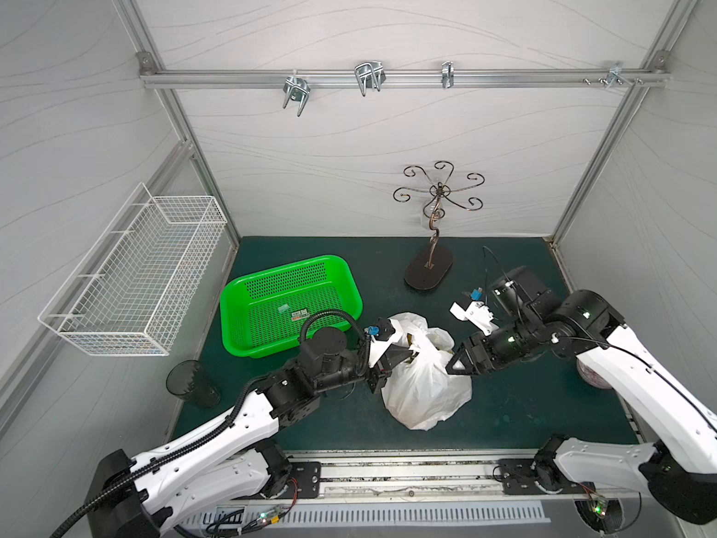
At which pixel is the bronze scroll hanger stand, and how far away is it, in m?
(430, 266), 1.131 m
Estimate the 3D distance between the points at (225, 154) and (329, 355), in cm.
77.2
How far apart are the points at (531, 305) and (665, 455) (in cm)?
28.0
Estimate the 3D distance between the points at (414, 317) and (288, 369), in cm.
28.2
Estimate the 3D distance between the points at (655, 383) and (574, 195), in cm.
86.3
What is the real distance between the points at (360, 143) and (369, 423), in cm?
76.0
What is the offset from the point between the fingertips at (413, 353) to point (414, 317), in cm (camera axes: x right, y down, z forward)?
0.7, -6.5, 5.4
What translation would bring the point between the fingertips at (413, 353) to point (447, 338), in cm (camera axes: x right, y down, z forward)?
7.7, -2.0, 5.1
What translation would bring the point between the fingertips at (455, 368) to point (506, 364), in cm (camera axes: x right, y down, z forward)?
7.3, -2.6, -6.8
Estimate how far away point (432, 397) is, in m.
0.680
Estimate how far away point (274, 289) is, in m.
1.057
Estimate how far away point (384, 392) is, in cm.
79.5
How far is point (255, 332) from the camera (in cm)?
99.1
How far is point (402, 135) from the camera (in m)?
0.964
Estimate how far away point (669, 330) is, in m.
0.784
